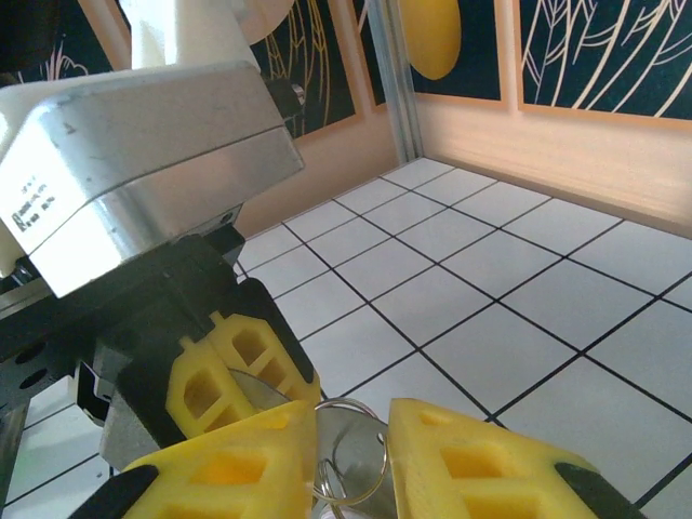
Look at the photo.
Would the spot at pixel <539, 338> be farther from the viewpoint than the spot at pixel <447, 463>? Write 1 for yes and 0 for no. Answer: 1
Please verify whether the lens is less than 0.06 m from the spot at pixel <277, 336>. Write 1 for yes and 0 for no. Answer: 0
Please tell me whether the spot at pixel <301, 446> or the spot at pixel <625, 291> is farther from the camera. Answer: the spot at pixel <625, 291>
